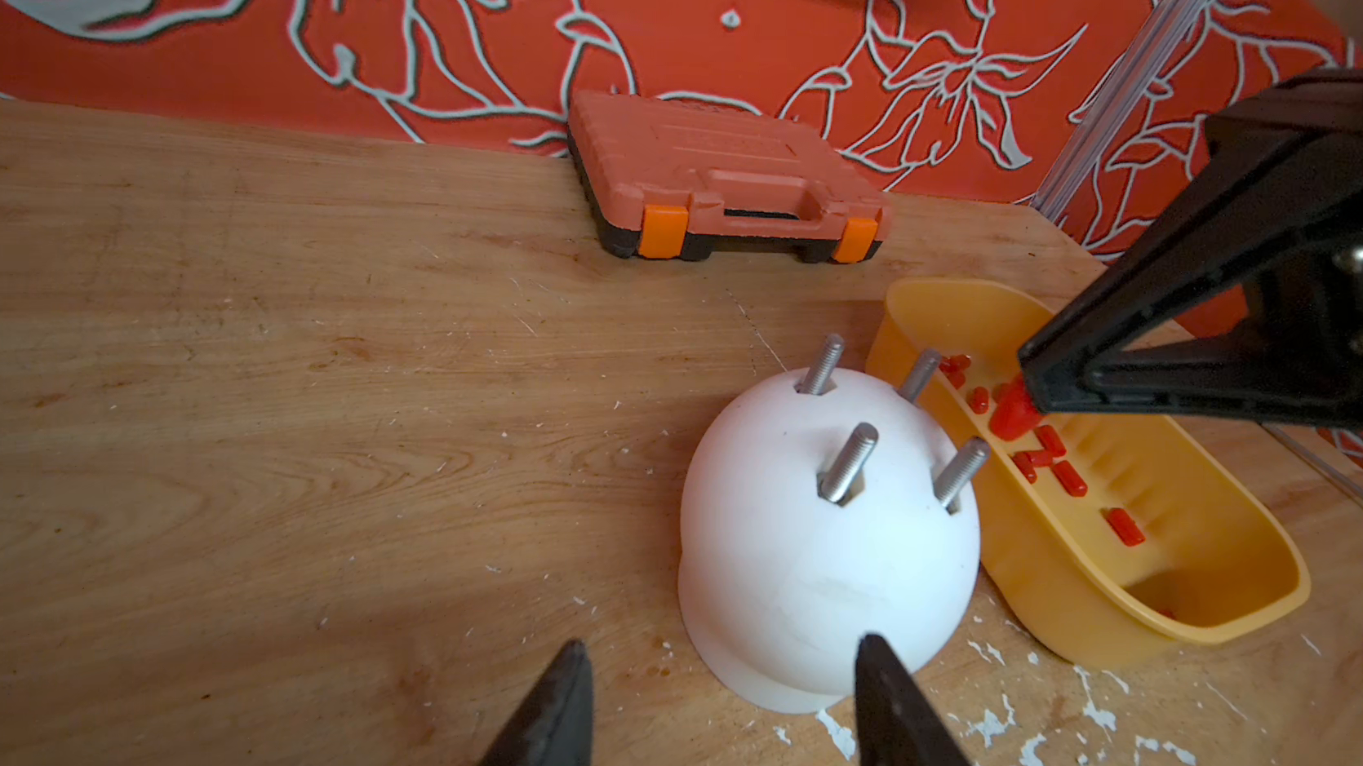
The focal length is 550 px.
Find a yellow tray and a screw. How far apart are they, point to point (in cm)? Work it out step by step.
Yellow tray: at (1108, 601), depth ≈ 24.2 cm
Screw: at (836, 479), depth ≈ 16.8 cm
Difference in the image plane ≈ 15.1 cm
Depth difference = 24.2 − 16.8 = 7.4 cm
Total distance = √(difference in the image plane² + depth difference²) = √(15.1² + 7.4²) = 16.8 cm
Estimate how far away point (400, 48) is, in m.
0.449
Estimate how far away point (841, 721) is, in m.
0.231
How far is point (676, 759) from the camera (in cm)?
20.6
